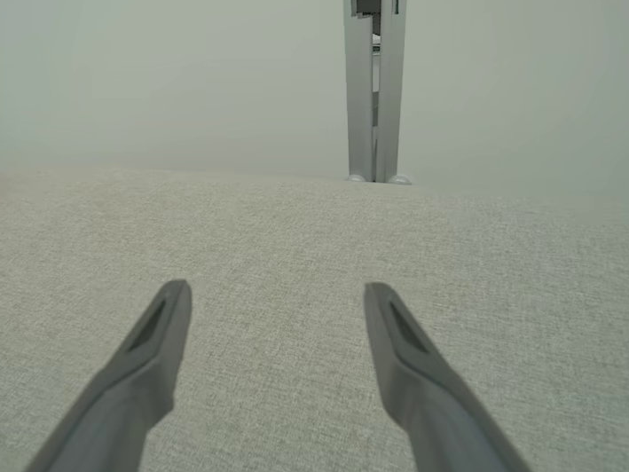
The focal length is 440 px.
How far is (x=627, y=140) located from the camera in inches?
23.72

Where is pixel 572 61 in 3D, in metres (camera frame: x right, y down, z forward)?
(0.311, -0.211, 0.574)

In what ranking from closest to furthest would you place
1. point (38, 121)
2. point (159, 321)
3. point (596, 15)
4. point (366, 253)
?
point (159, 321) < point (366, 253) < point (596, 15) < point (38, 121)

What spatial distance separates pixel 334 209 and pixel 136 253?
0.528 ft

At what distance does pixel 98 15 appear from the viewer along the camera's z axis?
0.698 metres

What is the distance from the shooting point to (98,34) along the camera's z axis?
2.350 feet

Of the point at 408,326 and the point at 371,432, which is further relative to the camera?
the point at 371,432

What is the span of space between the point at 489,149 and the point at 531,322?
1.529 feet

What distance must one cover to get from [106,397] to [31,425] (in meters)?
0.182

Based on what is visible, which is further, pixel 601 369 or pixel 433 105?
pixel 433 105

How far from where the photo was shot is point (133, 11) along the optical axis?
2.237 ft

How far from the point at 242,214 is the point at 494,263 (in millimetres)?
191

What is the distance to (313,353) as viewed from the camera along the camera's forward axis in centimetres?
22.7

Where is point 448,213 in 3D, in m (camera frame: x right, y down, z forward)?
(0.102, -0.017, 0.352)

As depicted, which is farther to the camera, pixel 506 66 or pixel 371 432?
pixel 506 66

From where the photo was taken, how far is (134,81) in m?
0.745

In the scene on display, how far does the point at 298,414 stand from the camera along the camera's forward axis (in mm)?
198

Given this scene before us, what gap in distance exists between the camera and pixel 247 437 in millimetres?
189

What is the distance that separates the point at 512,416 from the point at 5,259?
36.7 cm

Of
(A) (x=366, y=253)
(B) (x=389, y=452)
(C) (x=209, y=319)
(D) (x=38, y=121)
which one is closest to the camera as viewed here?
(B) (x=389, y=452)

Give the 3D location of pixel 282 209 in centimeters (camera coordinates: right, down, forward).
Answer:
(-2.7, -2.2, 37.0)

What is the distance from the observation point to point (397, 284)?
0.270m

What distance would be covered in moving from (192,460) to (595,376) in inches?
7.33
